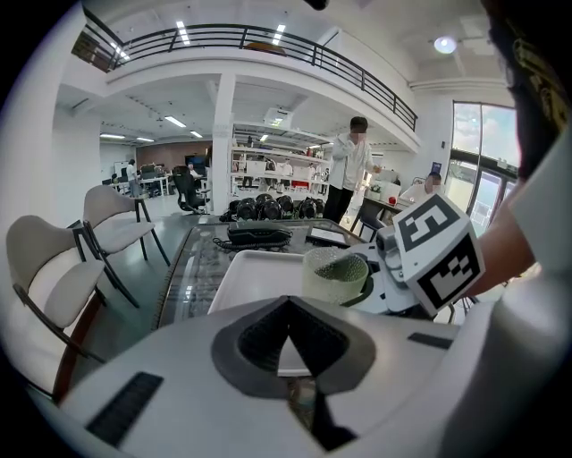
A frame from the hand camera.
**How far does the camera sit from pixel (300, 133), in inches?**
Roughly 80.2 inches.

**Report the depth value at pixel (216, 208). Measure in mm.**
Its depth is about 2159 millimetres.

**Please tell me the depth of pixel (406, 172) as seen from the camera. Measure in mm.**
Around 3348 millimetres.

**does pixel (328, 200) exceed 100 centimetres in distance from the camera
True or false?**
true

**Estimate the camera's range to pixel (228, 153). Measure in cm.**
Maybe 185.9 centimetres.

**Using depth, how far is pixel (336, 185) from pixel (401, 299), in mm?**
I get 1720 millimetres.

